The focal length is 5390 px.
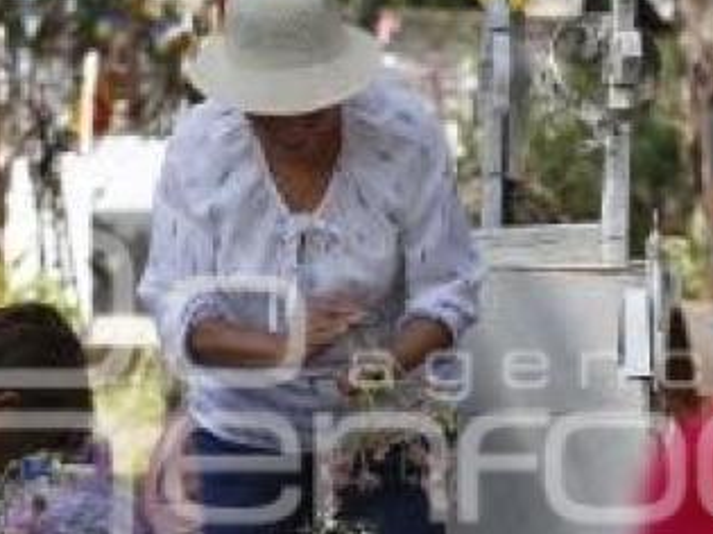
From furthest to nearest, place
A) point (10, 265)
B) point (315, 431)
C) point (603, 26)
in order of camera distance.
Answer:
point (10, 265), point (603, 26), point (315, 431)

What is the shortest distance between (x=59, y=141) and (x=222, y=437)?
55.0 feet

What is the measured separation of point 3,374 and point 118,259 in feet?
48.3

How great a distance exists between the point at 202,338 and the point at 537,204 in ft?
23.6

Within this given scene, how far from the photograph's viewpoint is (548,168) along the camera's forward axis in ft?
61.3

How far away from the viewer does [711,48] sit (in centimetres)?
1921

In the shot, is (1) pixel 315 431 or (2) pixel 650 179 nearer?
(1) pixel 315 431

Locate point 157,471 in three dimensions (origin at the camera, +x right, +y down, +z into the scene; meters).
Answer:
(-0.44, 0.45, 11.85)

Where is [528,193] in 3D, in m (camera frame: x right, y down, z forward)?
(0.54, -0.23, 16.81)

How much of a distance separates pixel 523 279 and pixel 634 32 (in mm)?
938

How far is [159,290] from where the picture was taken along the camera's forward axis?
10487 millimetres

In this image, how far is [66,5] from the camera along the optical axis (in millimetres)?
30375

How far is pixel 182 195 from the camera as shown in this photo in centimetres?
1049

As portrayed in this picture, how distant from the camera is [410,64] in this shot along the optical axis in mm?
38238

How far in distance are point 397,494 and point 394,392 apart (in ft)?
0.67

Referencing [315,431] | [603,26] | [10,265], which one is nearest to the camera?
[315,431]

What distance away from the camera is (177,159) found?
1056cm

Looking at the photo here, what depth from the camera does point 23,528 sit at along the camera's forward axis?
35.6 ft

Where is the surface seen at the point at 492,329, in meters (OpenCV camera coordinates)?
(0.28, 0.13, 11.08)

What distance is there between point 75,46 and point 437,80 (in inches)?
92.7

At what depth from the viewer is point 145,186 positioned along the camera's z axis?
2358cm

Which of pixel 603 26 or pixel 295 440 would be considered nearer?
pixel 295 440

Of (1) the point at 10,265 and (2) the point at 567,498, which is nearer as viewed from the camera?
(2) the point at 567,498
